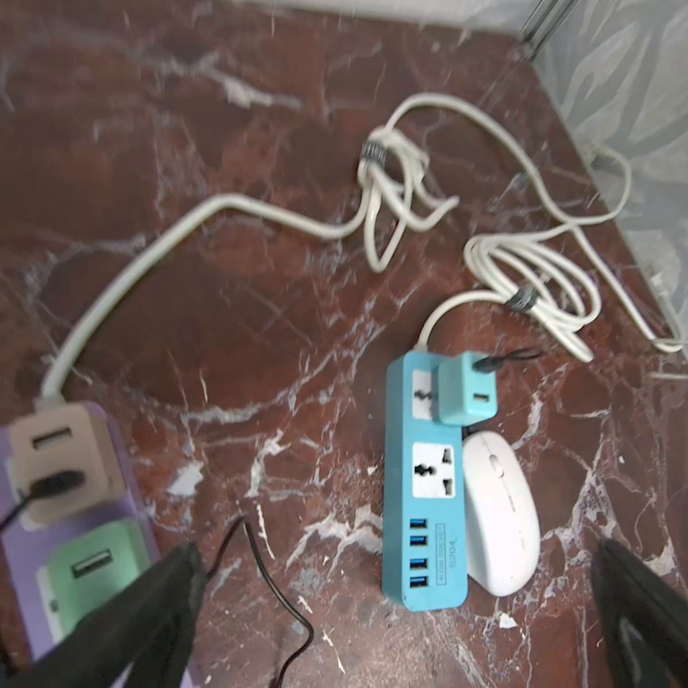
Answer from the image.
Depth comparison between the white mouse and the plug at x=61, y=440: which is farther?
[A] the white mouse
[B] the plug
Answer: [A]
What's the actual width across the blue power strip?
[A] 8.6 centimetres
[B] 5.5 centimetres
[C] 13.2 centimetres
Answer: [B]
